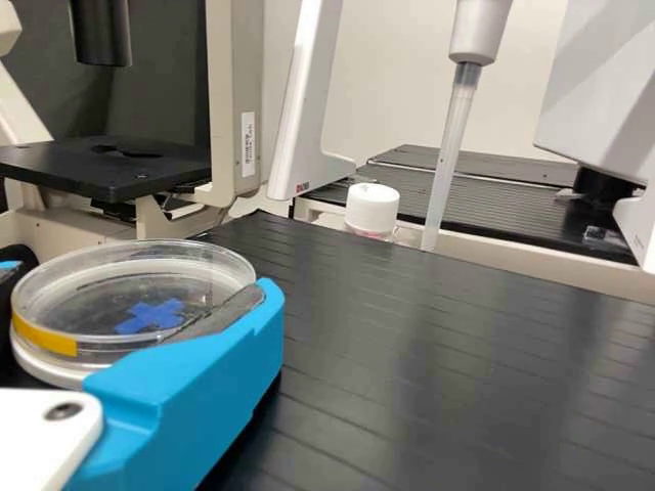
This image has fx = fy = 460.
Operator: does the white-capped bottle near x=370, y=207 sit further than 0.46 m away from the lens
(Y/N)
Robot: N
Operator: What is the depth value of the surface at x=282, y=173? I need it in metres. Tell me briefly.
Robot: Estimated at 0.402 m.
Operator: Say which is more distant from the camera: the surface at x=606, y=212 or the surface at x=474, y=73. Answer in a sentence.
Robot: That would be the surface at x=606, y=212.
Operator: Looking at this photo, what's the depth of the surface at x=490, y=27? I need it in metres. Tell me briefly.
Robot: About 0.306 m from the camera.
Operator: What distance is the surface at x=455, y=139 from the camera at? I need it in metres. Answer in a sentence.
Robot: I'd say 0.331 m.
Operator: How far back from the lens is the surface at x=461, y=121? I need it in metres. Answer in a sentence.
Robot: Its depth is about 0.329 m.
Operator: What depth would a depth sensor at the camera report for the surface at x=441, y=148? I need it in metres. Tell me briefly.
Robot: Close to 0.336 m.
